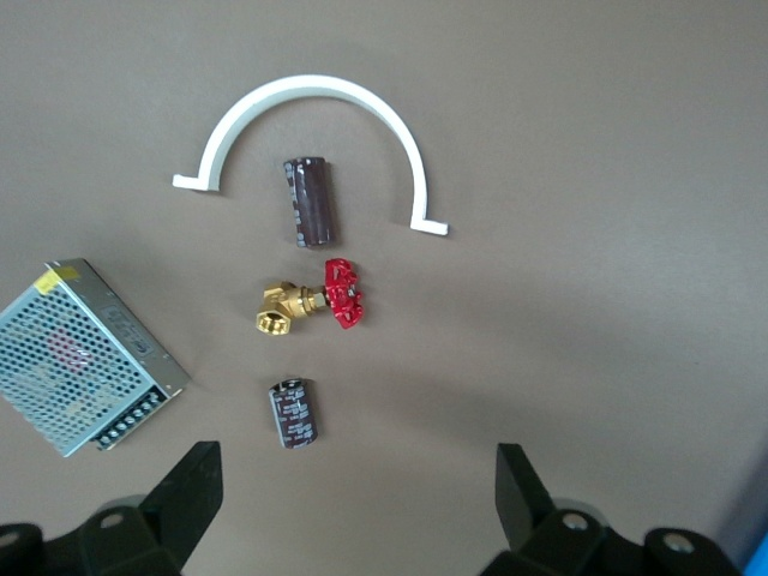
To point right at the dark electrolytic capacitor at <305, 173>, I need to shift 2 in to the left and 5 in up.
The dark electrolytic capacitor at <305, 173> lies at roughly 13 in from the camera.
